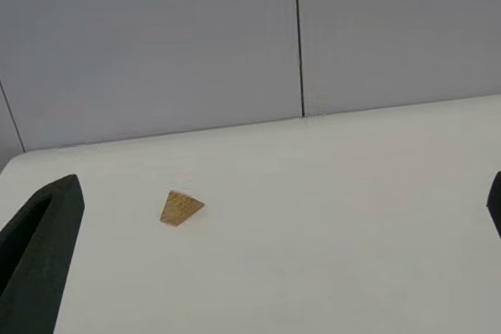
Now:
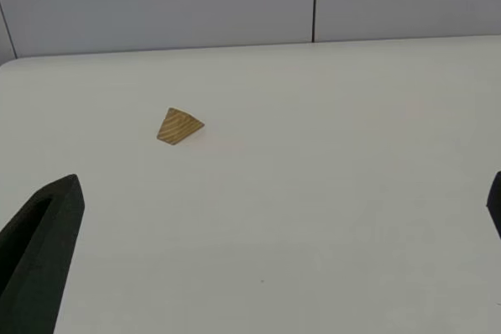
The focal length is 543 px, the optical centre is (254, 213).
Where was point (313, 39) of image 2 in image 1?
[303, 113]
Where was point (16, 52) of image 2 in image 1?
[23, 146]
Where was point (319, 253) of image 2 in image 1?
[321, 323]
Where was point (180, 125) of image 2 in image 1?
[182, 207]
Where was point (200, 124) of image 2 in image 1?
[201, 204]
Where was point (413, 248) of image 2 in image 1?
[412, 312]
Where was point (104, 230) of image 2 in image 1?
[113, 315]
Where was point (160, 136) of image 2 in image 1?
[163, 218]
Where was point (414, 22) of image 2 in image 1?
[398, 91]
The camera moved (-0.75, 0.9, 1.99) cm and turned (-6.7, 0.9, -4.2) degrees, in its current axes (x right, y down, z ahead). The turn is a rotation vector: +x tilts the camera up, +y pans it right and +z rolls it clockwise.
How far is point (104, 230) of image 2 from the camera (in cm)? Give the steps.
Same point in image 1: (113, 315)
Lens distortion: small
Corrected for the turn = (113, 315) rotated by (6.7, -0.9, 4.2) degrees = (101, 240)
Disparity in y = 240 - 230 = 10 px
Pixels from centre = 240 - 213 = 27 px
Depth = (focal length · move down - pixels from centre · move ahead) / disparity = (543 · 0.9 - 27 · 1.99) / 10 = (488.7 - 53.73) / 10 = 434.97 / 10 = 43.5 cm
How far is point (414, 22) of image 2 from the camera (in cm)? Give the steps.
Same point in image 1: (398, 91)
Lens distortion: small
Corrected for the turn = (398, 91) rotated by (6.7, -0.9, 4.2) degrees = (405, 34)
Disparity in y = 34 - 22 = 12 px
Pixels from centre = 34 - 213 = -179 px
Depth = (focal length · move down - pixels from centre · move ahead) / disparity = (543 · 0.9 - (-179) · 1.99) / 12 = (488.7 - (-356.21)) / 12 = 844.91 / 12 = 70.4 cm
